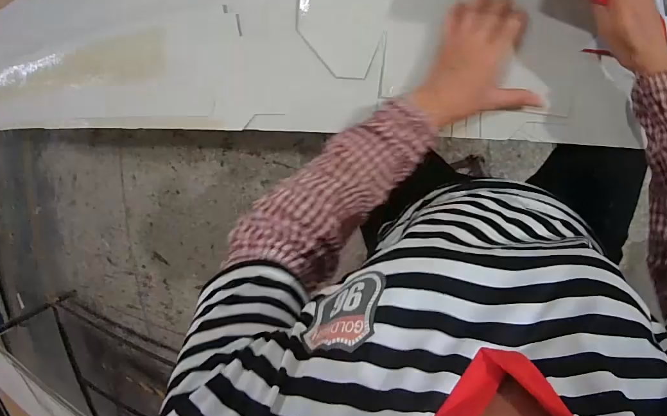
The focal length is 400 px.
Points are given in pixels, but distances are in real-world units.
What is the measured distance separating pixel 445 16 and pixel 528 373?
1.251 feet

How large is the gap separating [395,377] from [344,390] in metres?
0.03

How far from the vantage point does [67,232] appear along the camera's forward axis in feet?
6.43

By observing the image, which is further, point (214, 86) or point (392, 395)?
point (214, 86)

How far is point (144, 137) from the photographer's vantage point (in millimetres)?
1581

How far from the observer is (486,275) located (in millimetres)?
223

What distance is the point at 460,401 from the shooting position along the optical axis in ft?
0.59

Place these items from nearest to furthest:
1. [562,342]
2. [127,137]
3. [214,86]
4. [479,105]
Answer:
[562,342] → [479,105] → [214,86] → [127,137]

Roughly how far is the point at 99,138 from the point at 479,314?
6.512ft

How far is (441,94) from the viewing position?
37.6 cm

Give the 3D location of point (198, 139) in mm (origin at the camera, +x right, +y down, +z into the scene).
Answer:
(-519, -251, 1437)

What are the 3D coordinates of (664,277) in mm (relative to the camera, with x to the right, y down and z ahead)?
(316, 79, 280)

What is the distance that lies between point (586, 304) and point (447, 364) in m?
0.09

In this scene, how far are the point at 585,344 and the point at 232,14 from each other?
0.56m

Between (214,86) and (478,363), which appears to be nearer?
(478,363)

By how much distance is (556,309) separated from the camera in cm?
19.7

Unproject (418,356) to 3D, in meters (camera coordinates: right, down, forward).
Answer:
(0.044, 0.082, 0.202)

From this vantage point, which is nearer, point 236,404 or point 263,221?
point 236,404

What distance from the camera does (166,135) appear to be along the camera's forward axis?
4.961 ft

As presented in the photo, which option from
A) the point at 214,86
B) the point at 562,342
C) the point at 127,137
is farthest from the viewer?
the point at 127,137

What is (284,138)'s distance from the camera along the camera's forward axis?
1306mm

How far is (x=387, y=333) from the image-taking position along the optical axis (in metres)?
0.22

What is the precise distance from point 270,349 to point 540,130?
36.8 cm
